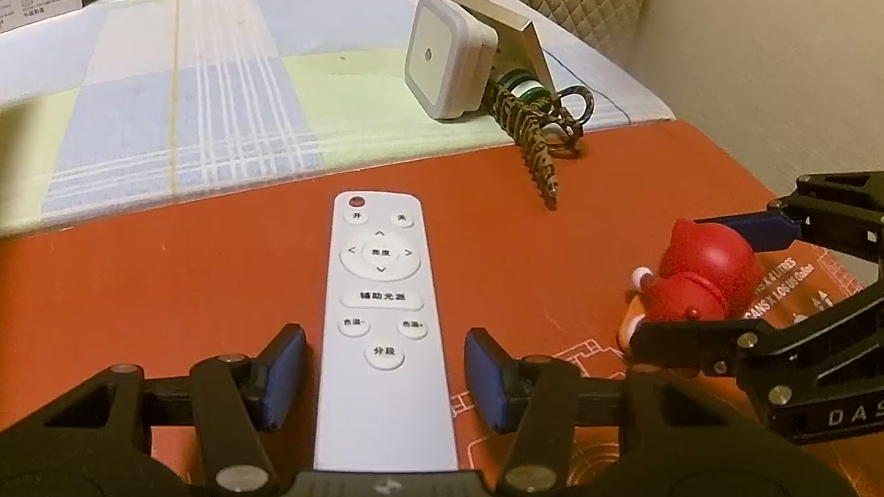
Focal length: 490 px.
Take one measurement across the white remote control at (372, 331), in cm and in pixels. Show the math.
Real size ≈ 3.8 cm
Edge pixels: (324, 331), (440, 331)
Size in pixels = 440 − 324 = 116 px
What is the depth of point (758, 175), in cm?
67.7
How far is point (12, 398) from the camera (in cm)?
13.1
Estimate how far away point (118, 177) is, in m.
0.223
